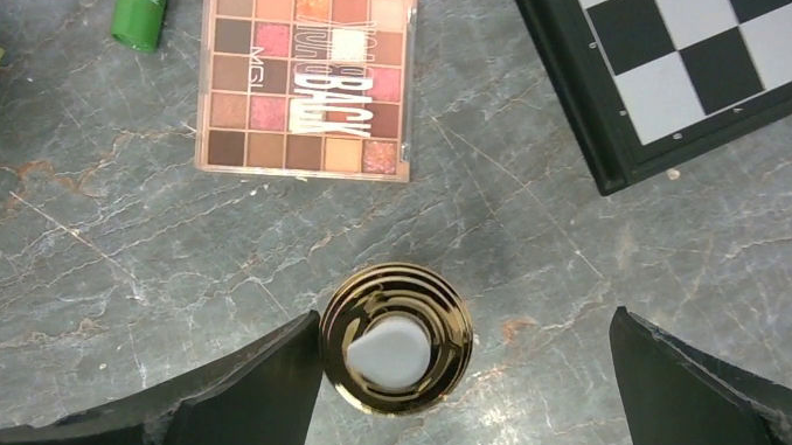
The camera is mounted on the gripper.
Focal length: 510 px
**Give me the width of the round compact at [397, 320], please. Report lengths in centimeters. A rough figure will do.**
approx. 4 centimeters

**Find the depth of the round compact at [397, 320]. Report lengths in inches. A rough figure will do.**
approx. 5 inches

